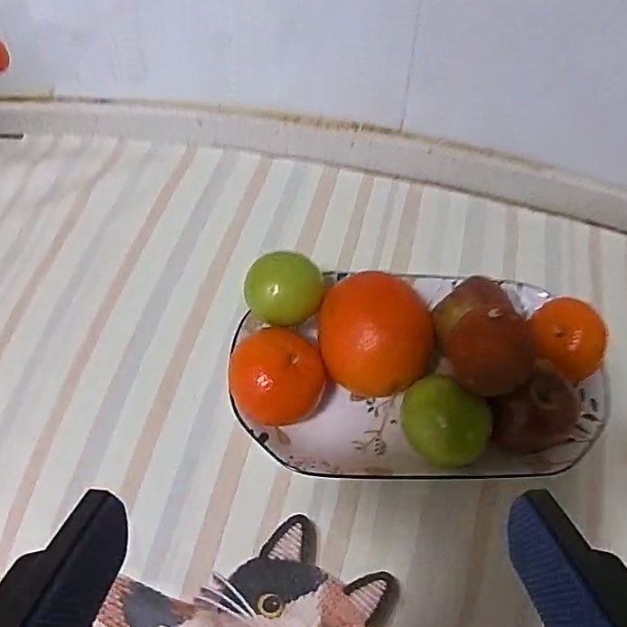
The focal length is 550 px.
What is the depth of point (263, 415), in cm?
34.3
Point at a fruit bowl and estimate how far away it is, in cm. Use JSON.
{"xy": [353, 436], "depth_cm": 37.4}
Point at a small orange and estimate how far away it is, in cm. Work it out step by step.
Position in the image: (277, 370)
Opposite edges: (231, 395), (320, 357)
Size in pixels = sqrt((320 - 231)^2 + (395 - 357)^2) = 97 px
Real size: about 6.1 cm
Depth = focal length * real size / size in pixels = 550 * 6.1 / 97 = 34.6 cm
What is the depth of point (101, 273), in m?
0.450
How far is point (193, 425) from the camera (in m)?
0.385
